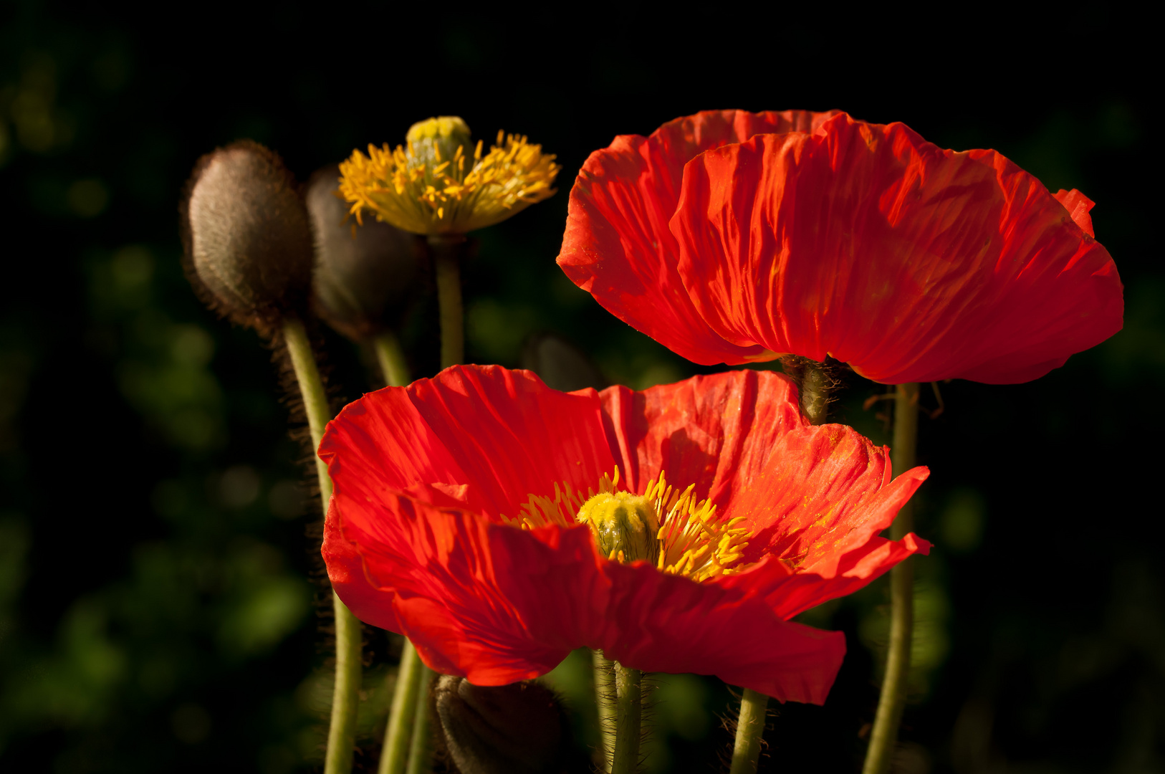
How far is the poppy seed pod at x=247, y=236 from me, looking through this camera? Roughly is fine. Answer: Close to 226 mm.
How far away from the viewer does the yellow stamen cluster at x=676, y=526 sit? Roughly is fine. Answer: I'd say 197 mm.
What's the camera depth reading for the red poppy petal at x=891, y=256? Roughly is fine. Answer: The depth is 179 mm.
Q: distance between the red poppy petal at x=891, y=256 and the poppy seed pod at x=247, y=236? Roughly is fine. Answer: Roughly 99 mm.
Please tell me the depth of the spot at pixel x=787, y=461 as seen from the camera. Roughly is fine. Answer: Around 194 mm.
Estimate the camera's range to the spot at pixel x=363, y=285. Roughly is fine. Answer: 242 mm, roughly.
